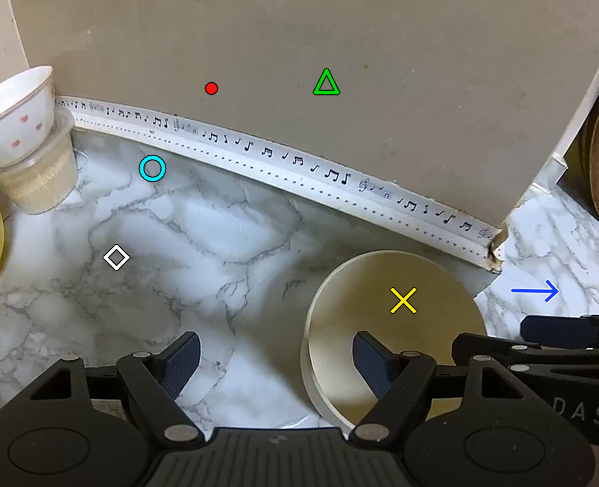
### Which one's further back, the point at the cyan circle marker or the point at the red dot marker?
the point at the cyan circle marker

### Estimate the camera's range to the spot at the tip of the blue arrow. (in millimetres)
268 millimeters

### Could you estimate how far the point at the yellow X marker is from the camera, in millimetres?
195 millimeters

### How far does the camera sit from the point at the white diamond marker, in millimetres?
237 millimeters

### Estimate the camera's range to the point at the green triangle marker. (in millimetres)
172 millimeters

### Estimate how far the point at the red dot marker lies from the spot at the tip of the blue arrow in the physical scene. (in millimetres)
380 millimeters

